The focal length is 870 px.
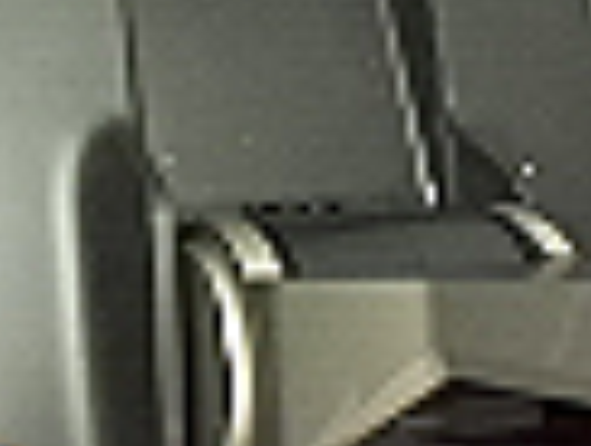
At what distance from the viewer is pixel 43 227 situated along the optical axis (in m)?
0.399

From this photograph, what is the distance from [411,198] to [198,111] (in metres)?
0.139

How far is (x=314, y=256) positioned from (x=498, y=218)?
0.103 meters

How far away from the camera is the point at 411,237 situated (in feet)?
1.274

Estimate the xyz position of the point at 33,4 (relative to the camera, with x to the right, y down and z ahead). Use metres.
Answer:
(-0.131, -0.109, 0.420)

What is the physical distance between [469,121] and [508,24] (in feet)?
0.243

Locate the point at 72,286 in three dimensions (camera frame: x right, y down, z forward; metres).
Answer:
(-0.105, 0.030, 0.397)

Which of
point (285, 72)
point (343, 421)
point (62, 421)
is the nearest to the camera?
point (343, 421)

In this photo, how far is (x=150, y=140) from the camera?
0.465 m

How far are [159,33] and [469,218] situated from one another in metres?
0.202

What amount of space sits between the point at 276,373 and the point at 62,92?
18.5cm

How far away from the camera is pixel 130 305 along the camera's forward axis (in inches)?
15.28

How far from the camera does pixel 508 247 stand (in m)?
0.401

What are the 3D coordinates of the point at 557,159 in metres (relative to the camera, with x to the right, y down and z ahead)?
(0.154, -0.038, 0.539)

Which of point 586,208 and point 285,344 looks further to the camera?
point 586,208

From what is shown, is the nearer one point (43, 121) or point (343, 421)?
point (343, 421)

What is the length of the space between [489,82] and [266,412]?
281 millimetres

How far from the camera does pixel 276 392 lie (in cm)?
32.6

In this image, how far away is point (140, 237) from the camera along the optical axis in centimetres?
38.5

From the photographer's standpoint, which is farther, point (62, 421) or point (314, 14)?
point (314, 14)

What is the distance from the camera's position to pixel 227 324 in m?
0.344

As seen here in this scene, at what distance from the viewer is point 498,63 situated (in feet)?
1.763

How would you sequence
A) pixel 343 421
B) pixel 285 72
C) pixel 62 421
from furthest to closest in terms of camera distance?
1. pixel 285 72
2. pixel 62 421
3. pixel 343 421
